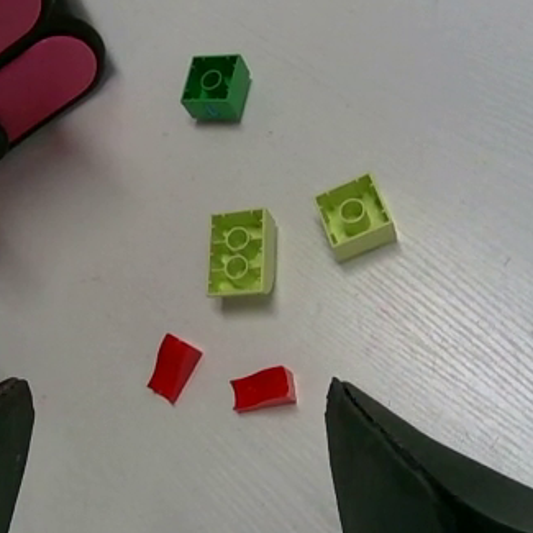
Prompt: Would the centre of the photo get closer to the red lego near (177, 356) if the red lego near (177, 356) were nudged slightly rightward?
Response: yes

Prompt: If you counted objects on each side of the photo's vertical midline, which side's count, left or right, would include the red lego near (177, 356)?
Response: left

